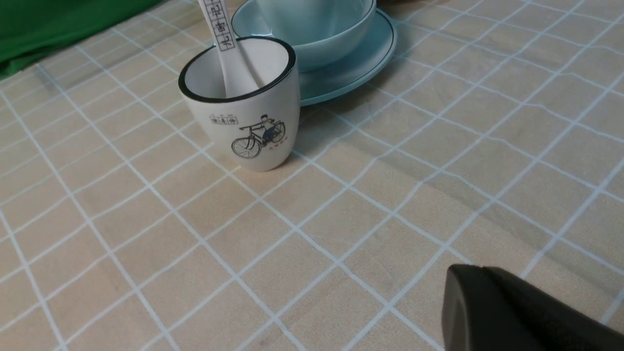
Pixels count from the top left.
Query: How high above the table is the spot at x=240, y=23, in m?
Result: approximately 0.044 metres
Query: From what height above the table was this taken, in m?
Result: approximately 0.216 metres
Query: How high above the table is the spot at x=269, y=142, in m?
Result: approximately 0.034 metres
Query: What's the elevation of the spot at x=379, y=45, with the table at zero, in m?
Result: approximately 0.015 metres
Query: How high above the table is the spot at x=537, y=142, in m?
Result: approximately 0.000 metres
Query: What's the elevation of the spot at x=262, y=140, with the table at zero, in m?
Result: approximately 0.039 metres
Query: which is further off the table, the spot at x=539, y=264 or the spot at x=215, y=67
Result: the spot at x=215, y=67
